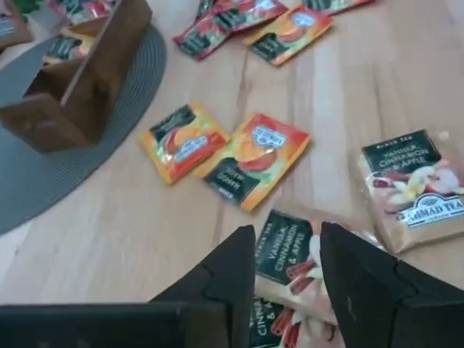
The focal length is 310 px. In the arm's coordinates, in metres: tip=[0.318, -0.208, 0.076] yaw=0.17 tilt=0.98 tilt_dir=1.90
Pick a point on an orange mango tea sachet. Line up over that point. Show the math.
Orange mango tea sachet: at (246, 168)
Going straight down, the gripper lands at: (305, 284)
Offset right in the image ≈ -0.039 m
Offset up in the image ≈ 0.093 m
Image right, in the arm's axes = (cos(yaw), sin(yaw)) = (cos(0.17), sin(0.17)) = (0.986, 0.169)
Image up, in the arm's axes = (-sin(yaw), cos(yaw)) = (-0.169, 0.986)
Move = offset right · image right + offset up · image up = -0.039 · (0.986, 0.169) + 0.093 · (-0.169, 0.986) = (-0.054, 0.085) m
Target = tip + move = (0.318, -0.208) + (-0.054, 0.085) = (0.264, -0.123) m
Distance to move = √((-0.054)² + 0.085²) = 0.101 m
Already lined up (within 0.02 m)? 0.101 ≥ 0.02, so no
